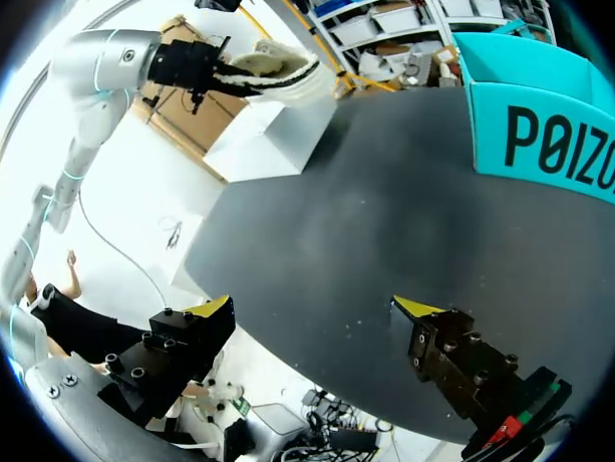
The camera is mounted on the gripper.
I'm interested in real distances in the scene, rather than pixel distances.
Prompt: How much is the distance from the point at 393,359 to the point at 253,131? A rough figure will do.
Response: Roughly 84 centimetres

Prompt: How much is the distance from the point at 151,176 to the point at 157,176? A rough figure will do.
Response: Roughly 4 centimetres

Prompt: How much is the distance from the point at 462,96 to the point at 151,140? A rough figure will do.
Response: Roughly 167 centimetres

Prompt: What distance separates the point at 151,140 from the camera? A rough figure will do.
Response: Roughly 108 centimetres

Prompt: Checking: how far is the point at 393,359 from my camera right now? A rough figure will do.
Response: Roughly 21 centimetres

Prompt: How far away from the viewer does the point at 399,323 sit? A rough figure will do.
Response: Roughly 9 centimetres

Prompt: What's the depth to the point at 157,176? A rough figure will do.
Response: Roughly 117 centimetres

